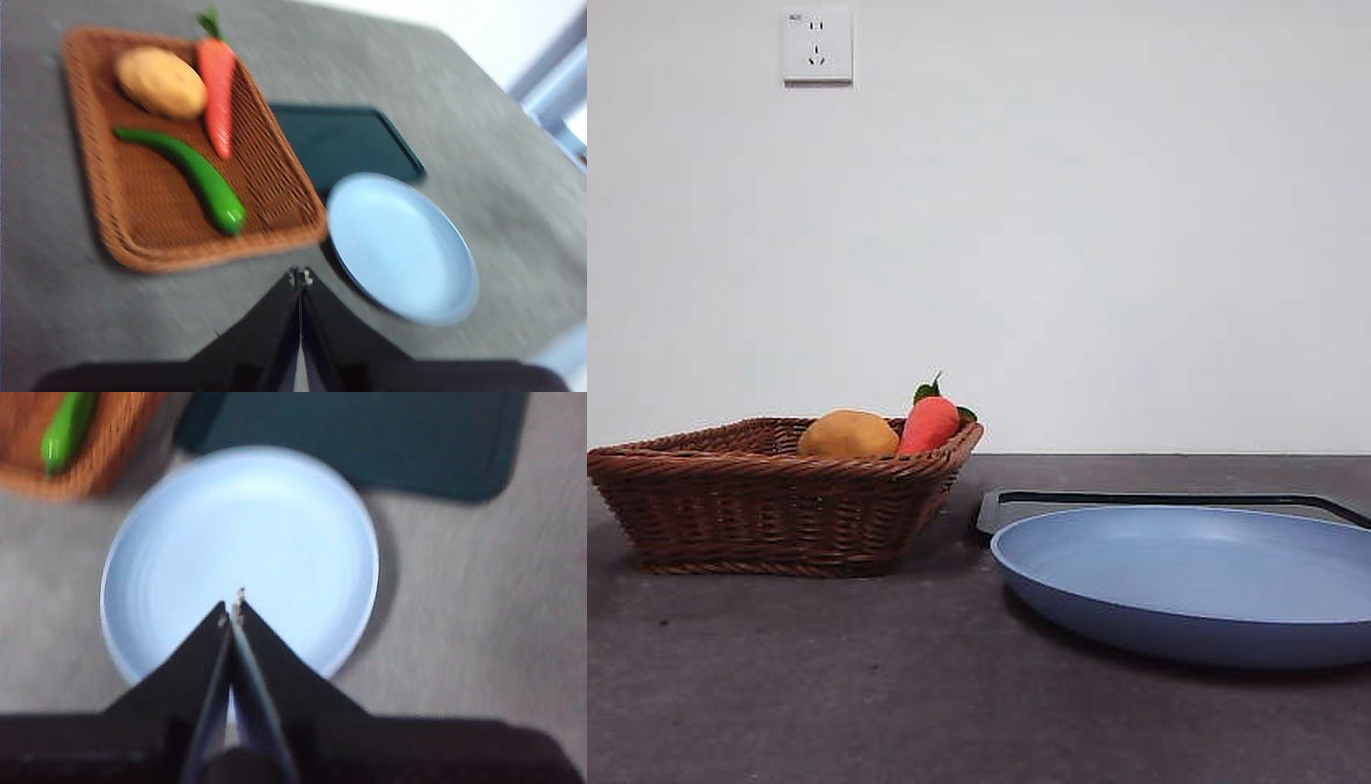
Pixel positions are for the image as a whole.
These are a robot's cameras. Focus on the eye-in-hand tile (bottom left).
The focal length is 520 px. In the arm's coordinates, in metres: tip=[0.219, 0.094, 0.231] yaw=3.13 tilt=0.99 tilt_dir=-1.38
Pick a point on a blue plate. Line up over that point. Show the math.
Blue plate: pixel (303, 526)
Where the gripper would land: (337, 773)
Gap right in the image ≈ -0.008 m
Gap up in the image ≈ 0.162 m
Image right, in the arm's axes = (cos(yaw), sin(yaw)) = (cos(3.13), sin(3.13)) = (-1.000, 0.012)
Image up, in the arm's axes = (-sin(yaw), cos(yaw)) = (-0.012, -1.000)
Move = gap right × image right + gap up × image up = -0.008 × (-1.000, 0.012) + 0.162 × (-0.012, -1.000) = (0.006, -0.162) m
Target = tip + move = (0.219, 0.094) + (0.006, -0.162) = (0.225, -0.068) m
Distance to move = √(0.006² + (-0.162)²) = 0.162 m
Already lined up (within 0.02 m)? 0.162 ≥ 0.02, so no
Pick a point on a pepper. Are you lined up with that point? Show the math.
Pepper: pixel (69, 414)
Where the gripper would land: (337, 773)
Gap right in the image ≈ -0.203 m
Gap up in the image ≈ 0.289 m
Image right, in the arm's axes = (cos(yaw), sin(yaw)) = (cos(3.13), sin(3.13)) = (-1.000, 0.012)
Image up, in the arm's axes = (-sin(yaw), cos(yaw)) = (-0.012, -1.000)
Move = gap right × image right + gap up × image up = -0.203 × (-1.000, 0.012) + 0.289 × (-0.012, -1.000) = (0.200, -0.291) m
Target = tip + move = (0.219, 0.094) + (0.200, -0.291) = (0.419, -0.197) m
Distance to move = √(0.200² + (-0.291)²) = 0.353 m
Lined up (within 0.02 m)? 0.353 ≥ 0.02, so no
